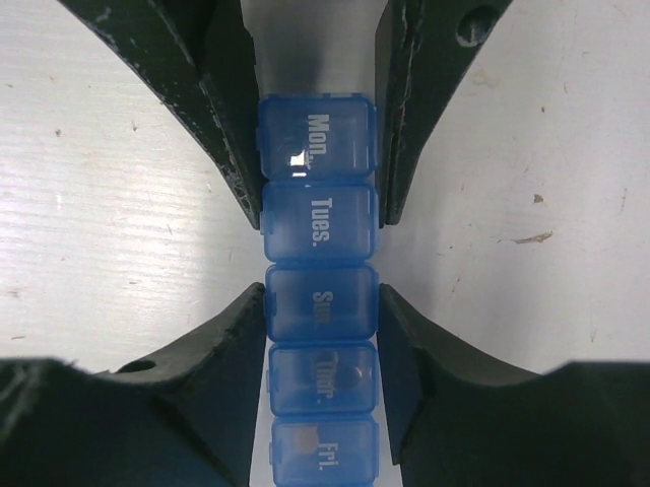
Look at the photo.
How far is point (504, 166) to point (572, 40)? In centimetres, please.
Close to 5.5 centimeters.

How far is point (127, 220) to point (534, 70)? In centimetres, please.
Close to 17.1 centimeters.

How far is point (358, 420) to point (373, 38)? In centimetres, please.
Close to 14.4 centimeters.

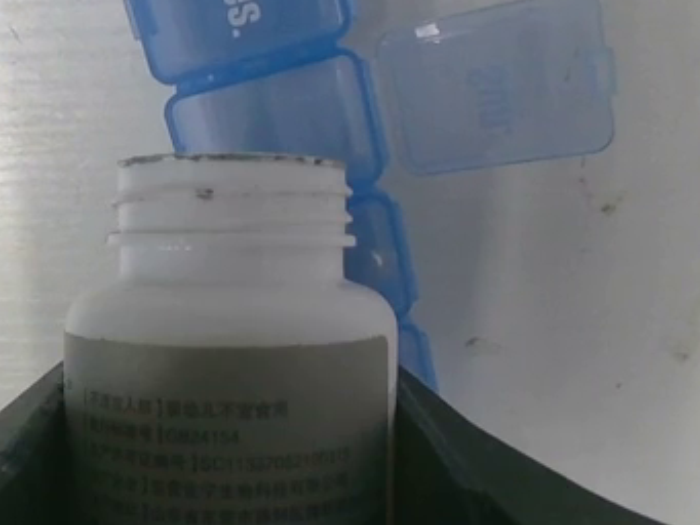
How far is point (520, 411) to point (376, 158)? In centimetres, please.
Close to 8.1 centimeters.

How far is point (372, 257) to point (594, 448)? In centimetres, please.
Close to 8.6 centimeters.

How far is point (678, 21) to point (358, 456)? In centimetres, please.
Close to 12.2 centimeters.

